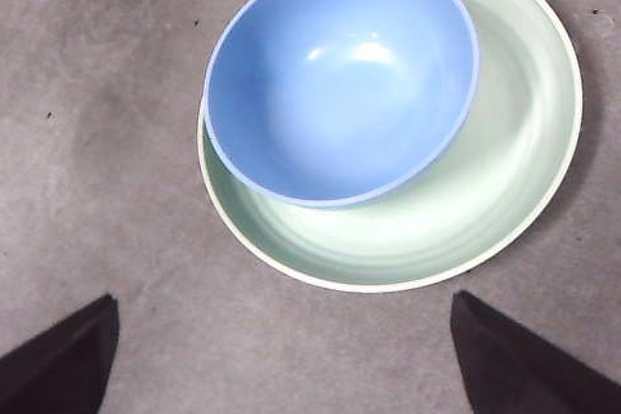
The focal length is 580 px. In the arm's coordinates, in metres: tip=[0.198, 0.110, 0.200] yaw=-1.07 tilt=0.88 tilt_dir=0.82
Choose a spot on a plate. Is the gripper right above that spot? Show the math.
Plate: pixel (506, 161)
Going straight down, the gripper lands at: (415, 390)
Gap right in the image ≈ 0.056 m
Gap up in the image ≈ 0.106 m
Image right, in the arm's axes = (cos(yaw), sin(yaw)) = (cos(-1.07), sin(-1.07)) = (0.480, -0.877)
Image up, in the arm's axes = (-sin(yaw), cos(yaw)) = (0.877, 0.480)
Move = gap right · image right + gap up · image up = 0.056 · (0.480, -0.877) + 0.106 · (0.877, 0.480) = (0.120, 0.002) m
Goal = tip + move = (0.198, 0.110) + (0.120, 0.002) = (0.318, 0.112) m
Distance to move = √(0.120² + 0.002²) = 0.120 m
Lined up (within 0.02 m)? 0.120 ≥ 0.02, so no
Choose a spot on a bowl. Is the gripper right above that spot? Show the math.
Bowl: pixel (339, 79)
Going straight down, the gripper lands at: (415, 390)
Gap right in the image ≈ -0.028 m
Gap up in the image ≈ 0.172 m
Image right, in the arm's axes = (cos(yaw), sin(yaw)) = (cos(-1.07), sin(-1.07)) = (0.480, -0.877)
Image up, in the arm's axes = (-sin(yaw), cos(yaw)) = (0.877, 0.480)
Move = gap right · image right + gap up · image up = -0.028 · (0.480, -0.877) + 0.172 · (0.877, 0.480) = (0.137, 0.107) m
Goal = tip + move = (0.198, 0.110) + (0.137, 0.107) = (0.335, 0.217) m
Distance to move = √(0.137² + 0.107²) = 0.174 m
Lined up (within 0.02 m)? 0.174 ≥ 0.02, so no
